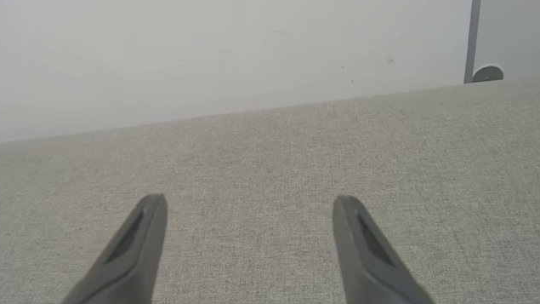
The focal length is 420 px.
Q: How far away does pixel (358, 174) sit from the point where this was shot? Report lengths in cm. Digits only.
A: 30.6
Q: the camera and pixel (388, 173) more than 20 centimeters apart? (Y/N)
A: Y
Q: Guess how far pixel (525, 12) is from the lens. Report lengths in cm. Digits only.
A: 60.5
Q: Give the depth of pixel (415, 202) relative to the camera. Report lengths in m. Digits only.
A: 0.273
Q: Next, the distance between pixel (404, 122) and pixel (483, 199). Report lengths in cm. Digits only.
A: 11.4
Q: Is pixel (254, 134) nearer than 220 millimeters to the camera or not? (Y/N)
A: N
